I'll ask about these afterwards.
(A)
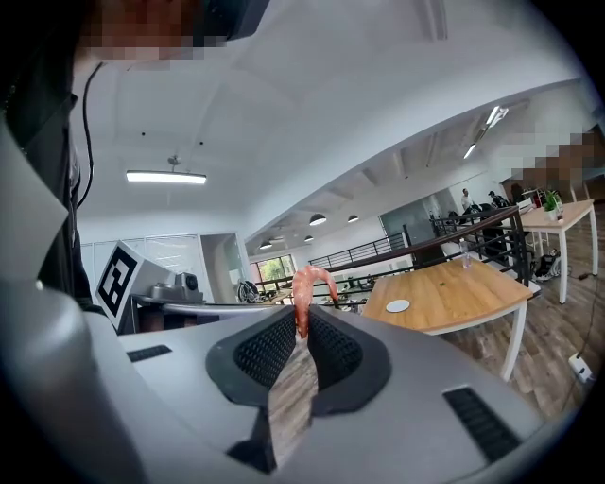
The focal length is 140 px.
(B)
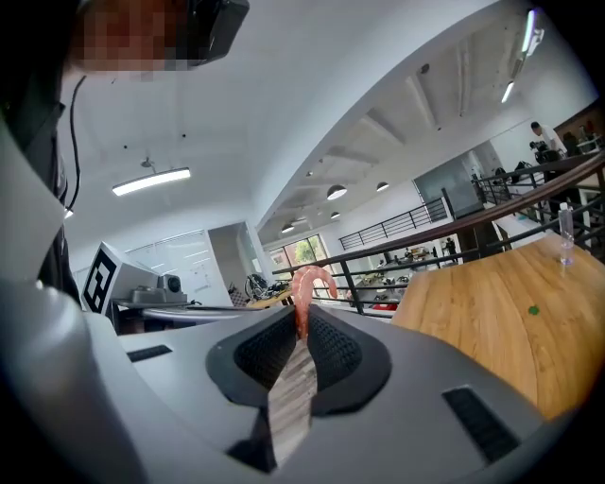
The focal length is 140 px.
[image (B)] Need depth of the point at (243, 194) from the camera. 10.5 ft
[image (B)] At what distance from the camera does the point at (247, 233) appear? 10.5 ft
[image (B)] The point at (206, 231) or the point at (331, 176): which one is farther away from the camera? the point at (331, 176)
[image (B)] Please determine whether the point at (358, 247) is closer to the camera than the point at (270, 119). no
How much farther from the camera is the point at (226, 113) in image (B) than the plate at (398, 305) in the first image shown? 3.0 ft
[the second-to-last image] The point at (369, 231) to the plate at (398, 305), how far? 20.8 ft
